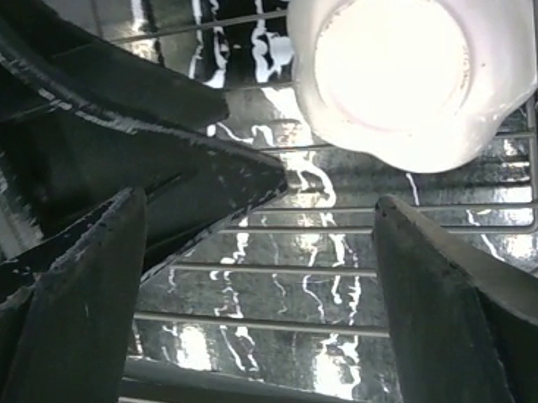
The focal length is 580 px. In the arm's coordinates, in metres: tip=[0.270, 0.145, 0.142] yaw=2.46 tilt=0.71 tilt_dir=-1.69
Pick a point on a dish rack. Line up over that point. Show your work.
Dish rack: pixel (236, 309)
Going straight down, the gripper lands at: (339, 131)
Offset right in the picture ≈ -0.075 m
Offset up in the picture ≈ -0.133 m
Picture right, in the arm's axes = (cos(yaw), sin(yaw)) = (cos(2.46), sin(2.46)) = (-0.777, 0.630)
Picture up, in the arm's axes = (-sin(yaw), cos(yaw)) = (-0.630, -0.777)
Move = offset right · picture right + offset up · picture up = -0.075 · (-0.777, 0.630) + (-0.133) · (-0.630, -0.777) = (0.142, 0.056) m
Goal = tip + move = (0.270, 0.145) + (0.142, 0.056) = (0.412, 0.201) m
Length of the move = √(0.142² + 0.056²) = 0.153 m
Lined up already (within 0.02 m)? 0.153 ≥ 0.02, so no
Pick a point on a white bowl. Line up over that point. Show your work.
White bowl: pixel (409, 24)
Going straight down, the gripper lands at: (339, 131)
Offset right in the picture ≈ 0.025 m
Offset up in the picture ≈ 0.042 m
Picture right, in the arm's axes = (cos(yaw), sin(yaw)) = (cos(2.46), sin(2.46)) = (-0.777, 0.630)
Picture up, in the arm's axes = (-sin(yaw), cos(yaw)) = (-0.630, -0.777)
Move = offset right · picture right + offset up · picture up = 0.025 · (-0.777, 0.630) + 0.042 · (-0.630, -0.777) = (-0.046, -0.017) m
Goal = tip + move = (0.270, 0.145) + (-0.046, -0.017) = (0.224, 0.128) m
Length of the move = √((-0.046)² + (-0.017)²) = 0.049 m
Lined up already (within 0.02 m)? 0.049 ≥ 0.02, so no
